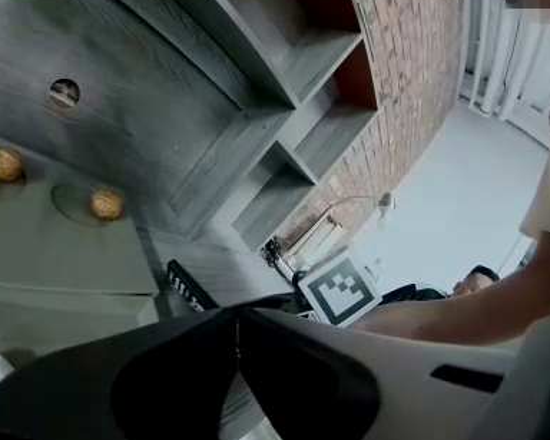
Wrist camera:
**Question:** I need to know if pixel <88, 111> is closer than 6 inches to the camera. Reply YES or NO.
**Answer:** NO.

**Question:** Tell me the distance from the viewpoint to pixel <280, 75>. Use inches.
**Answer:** 11.8

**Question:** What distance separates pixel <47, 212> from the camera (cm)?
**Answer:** 14.1

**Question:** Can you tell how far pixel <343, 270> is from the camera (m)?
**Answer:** 0.219

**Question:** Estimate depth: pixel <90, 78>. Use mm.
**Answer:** 222

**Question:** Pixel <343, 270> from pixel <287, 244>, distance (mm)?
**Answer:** 680

